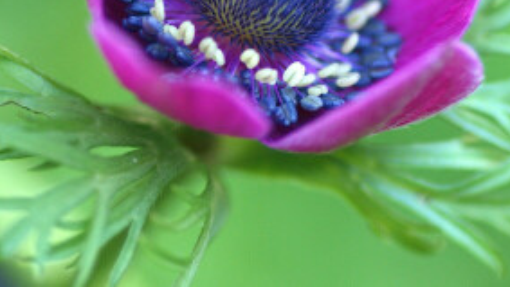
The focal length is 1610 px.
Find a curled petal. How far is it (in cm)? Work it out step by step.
Location: (370, 107)
Endpoints: (273, 147), (453, 58)
Apparent size = sqrt((453 - 273)^2 + (147 - 58)^2) = 201 px
Actual size ≈ 2.0 cm
Depth = focal length * actual size / apparent size = 1610 * 2.0 / 201 = 16.0 cm
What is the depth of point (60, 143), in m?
0.171
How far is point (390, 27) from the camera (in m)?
0.199
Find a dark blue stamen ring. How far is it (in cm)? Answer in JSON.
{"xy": [253, 6], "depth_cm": 18.9}
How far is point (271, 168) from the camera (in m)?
0.191
